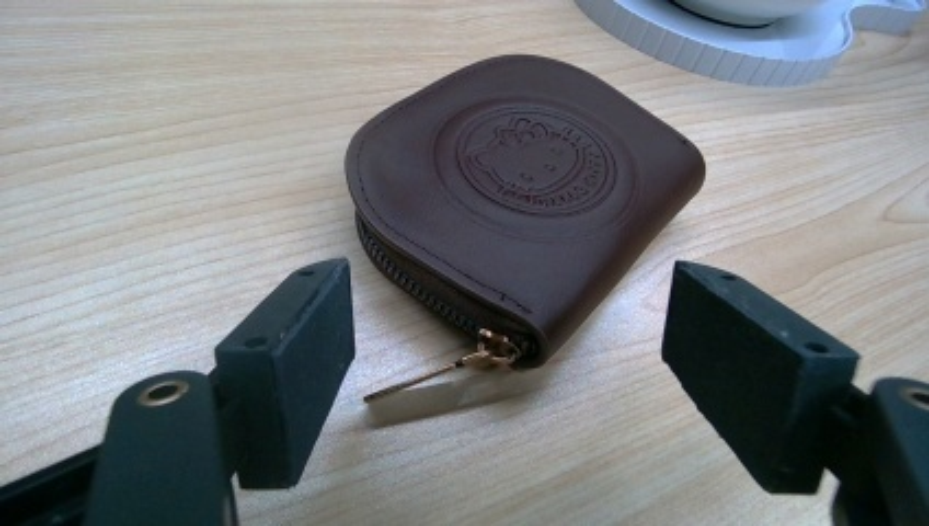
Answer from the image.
| depth at the brown zip coin pouch @ (524, 178) (centimetres) | 14 |
| object width the brown zip coin pouch @ (524, 178) (centimetres) | 9 |
